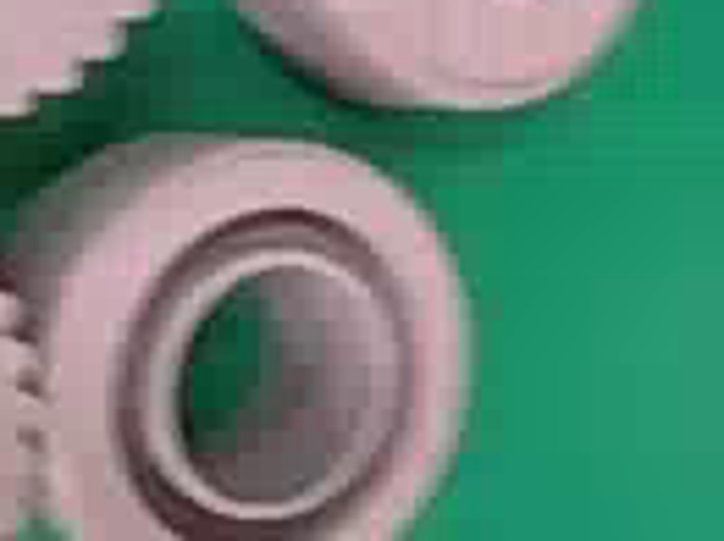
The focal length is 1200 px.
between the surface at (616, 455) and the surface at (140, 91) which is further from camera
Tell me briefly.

The surface at (616, 455), I'd say.

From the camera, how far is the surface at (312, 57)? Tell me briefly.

That's 10.2 in.

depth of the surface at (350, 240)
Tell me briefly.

Roughly 9.5 in from the viewpoint.

